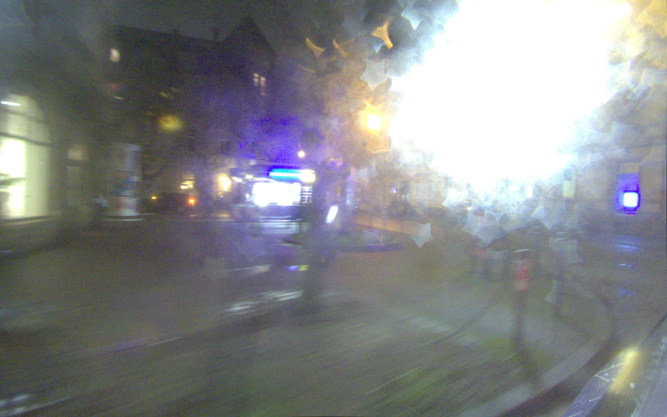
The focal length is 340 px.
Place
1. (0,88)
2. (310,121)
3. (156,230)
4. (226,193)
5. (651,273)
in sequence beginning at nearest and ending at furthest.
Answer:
(310,121) < (0,88) < (651,273) < (156,230) < (226,193)

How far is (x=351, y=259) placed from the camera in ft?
26.6

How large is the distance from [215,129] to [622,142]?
3215cm

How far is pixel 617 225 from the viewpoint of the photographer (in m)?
18.9

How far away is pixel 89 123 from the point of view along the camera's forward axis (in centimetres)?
1099

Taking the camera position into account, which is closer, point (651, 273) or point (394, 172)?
point (651, 273)

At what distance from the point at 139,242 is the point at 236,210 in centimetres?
856

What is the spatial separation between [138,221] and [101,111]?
5.84 metres

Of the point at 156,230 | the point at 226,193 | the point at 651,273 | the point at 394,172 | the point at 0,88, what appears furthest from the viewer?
the point at 394,172

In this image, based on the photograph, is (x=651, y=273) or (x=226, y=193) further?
(x=226, y=193)

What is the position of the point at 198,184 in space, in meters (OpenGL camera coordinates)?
(-13.17, 1.91, -34.75)

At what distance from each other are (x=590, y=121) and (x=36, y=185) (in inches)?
1032

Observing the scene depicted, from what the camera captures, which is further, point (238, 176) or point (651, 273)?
point (238, 176)

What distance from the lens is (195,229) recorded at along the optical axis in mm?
13383

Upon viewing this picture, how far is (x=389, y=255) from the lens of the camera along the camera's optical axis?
877cm

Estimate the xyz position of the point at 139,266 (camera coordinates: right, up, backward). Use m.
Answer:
(-3.63, -1.13, -6.59)

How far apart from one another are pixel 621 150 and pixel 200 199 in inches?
1304

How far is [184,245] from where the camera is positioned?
30.5 feet

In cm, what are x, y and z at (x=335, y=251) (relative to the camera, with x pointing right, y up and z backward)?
(16, -117, -904)

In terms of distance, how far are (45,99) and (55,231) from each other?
3.20 m

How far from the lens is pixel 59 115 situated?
30.0 ft

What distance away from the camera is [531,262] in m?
8.51

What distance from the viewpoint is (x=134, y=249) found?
8.39 meters
